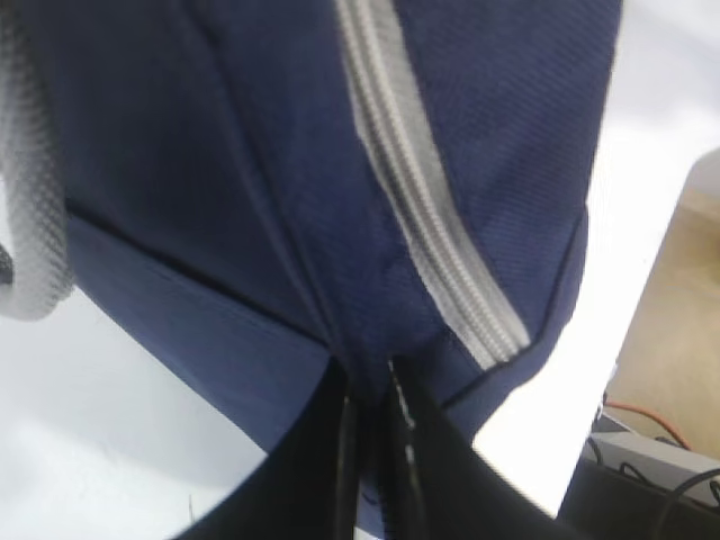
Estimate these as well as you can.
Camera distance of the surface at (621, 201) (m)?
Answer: Close to 0.36 metres.
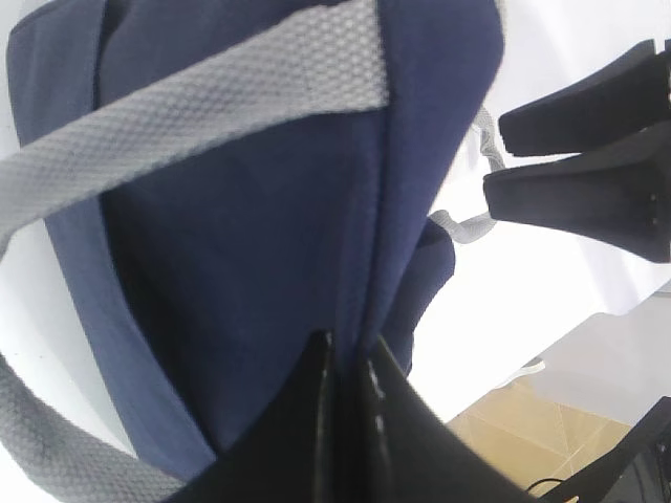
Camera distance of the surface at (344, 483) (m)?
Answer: Close to 0.09 metres.
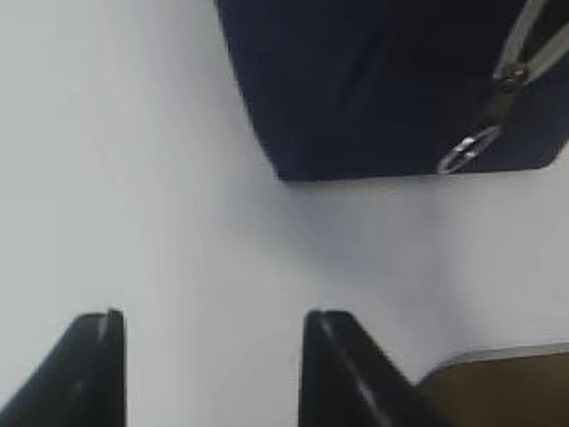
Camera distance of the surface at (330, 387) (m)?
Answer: Close to 0.10 metres.
